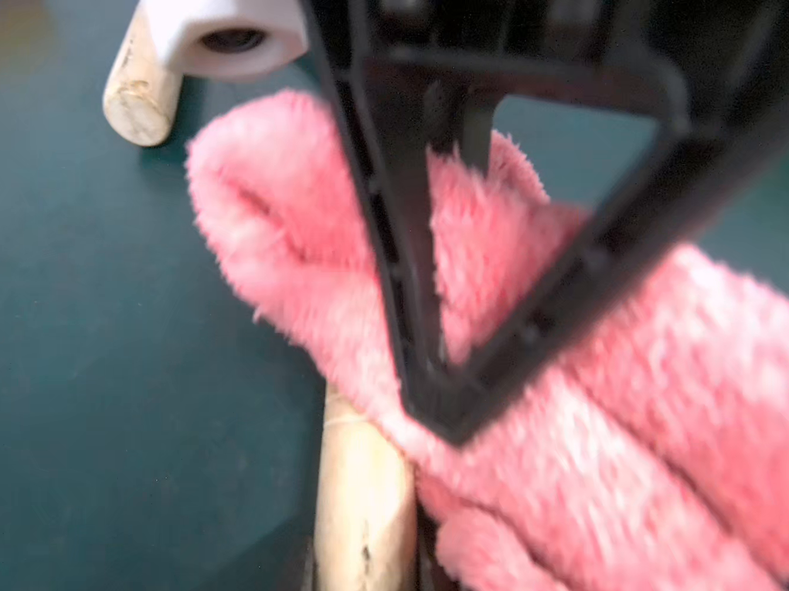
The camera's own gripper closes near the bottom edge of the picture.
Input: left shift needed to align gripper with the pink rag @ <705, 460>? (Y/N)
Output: N
